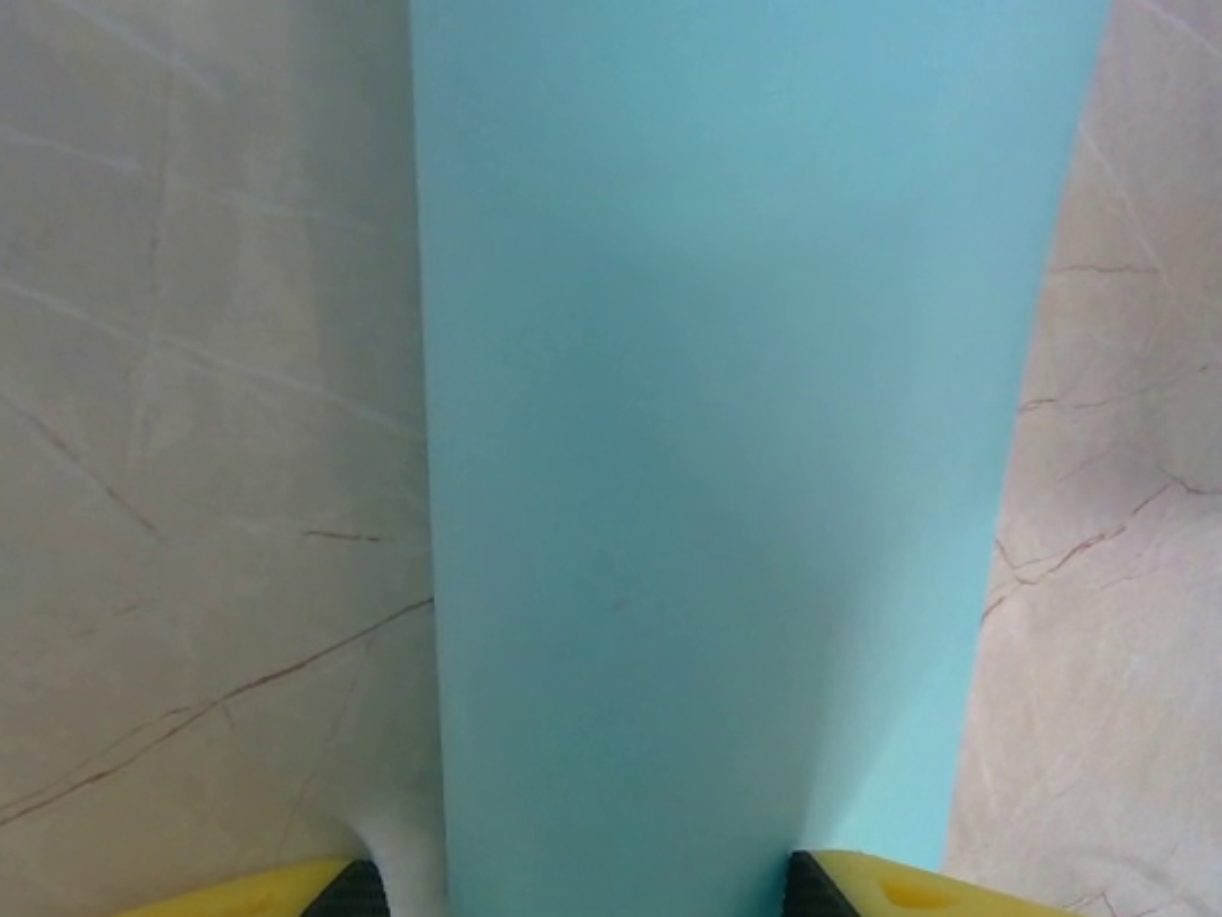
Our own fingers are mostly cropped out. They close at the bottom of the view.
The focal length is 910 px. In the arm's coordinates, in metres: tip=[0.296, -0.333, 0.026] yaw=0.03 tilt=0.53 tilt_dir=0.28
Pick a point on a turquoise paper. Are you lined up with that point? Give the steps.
Turquoise paper: pixel (733, 227)
Spot straight below the gripper: (559, 881)
Offset right in the image ≈ 0.018 m
Offset up in the image ≈ 0.064 m
Image right, in the arm's axes = (cos(yaw), sin(yaw)) = (cos(0.03), sin(0.03)) = (1.000, 0.030)
Image up, in the arm's axes = (-sin(yaw), cos(yaw)) = (-0.030, 1.000)
Move = offset right · image right + offset up · image up = 0.018 · (1.000, 0.030) + 0.064 · (-0.030, 1.000) = (0.016, 0.065) m
New position = tip + move = (0.296, -0.333) + (0.016, 0.065) = (0.312, -0.268) m
Distance to move = √(0.016² + 0.065²) = 0.067 m
Lined up (within 0.02 m)? 0.067 ≥ 0.02, so no
